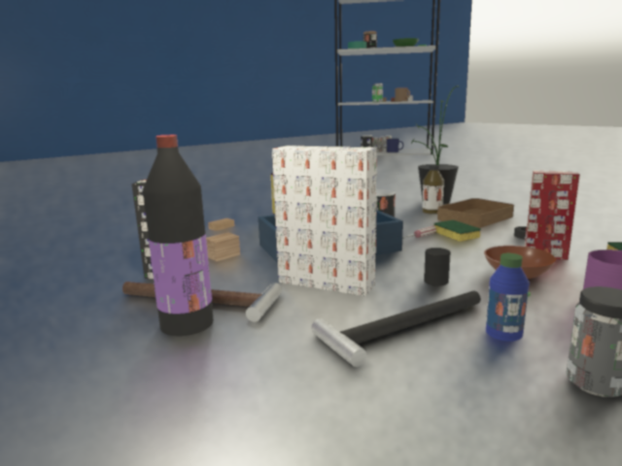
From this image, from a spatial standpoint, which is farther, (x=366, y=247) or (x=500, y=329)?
(x=366, y=247)

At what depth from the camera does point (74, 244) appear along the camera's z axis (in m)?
1.251

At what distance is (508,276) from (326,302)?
31.9 cm

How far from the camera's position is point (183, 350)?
70.1cm

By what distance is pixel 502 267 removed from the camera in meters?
0.695

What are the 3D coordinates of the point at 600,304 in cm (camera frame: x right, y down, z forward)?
(33.8, 8.4, 54.6)

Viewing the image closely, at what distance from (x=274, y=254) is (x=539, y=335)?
575 millimetres

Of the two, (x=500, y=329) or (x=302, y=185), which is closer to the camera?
(x=500, y=329)

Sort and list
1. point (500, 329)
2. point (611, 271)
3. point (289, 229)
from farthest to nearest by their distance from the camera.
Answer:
point (289, 229) → point (611, 271) → point (500, 329)

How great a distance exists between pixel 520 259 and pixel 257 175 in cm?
174.5

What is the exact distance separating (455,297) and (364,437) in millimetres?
360

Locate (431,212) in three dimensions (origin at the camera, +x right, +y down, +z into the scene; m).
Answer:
(0.376, -0.065, 1.461)

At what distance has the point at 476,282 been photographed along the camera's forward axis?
3.043ft

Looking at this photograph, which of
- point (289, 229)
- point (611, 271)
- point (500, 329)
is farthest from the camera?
point (289, 229)

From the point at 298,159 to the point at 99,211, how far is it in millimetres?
1048

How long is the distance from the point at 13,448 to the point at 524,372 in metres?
0.624

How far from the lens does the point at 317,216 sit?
874 millimetres

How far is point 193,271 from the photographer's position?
727 millimetres

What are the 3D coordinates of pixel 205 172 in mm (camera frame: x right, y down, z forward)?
(-550, -317, 2437)

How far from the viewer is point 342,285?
35.04 inches

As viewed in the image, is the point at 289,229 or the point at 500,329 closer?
the point at 500,329

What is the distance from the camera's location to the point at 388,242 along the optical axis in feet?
3.616

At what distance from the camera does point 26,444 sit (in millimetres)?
517
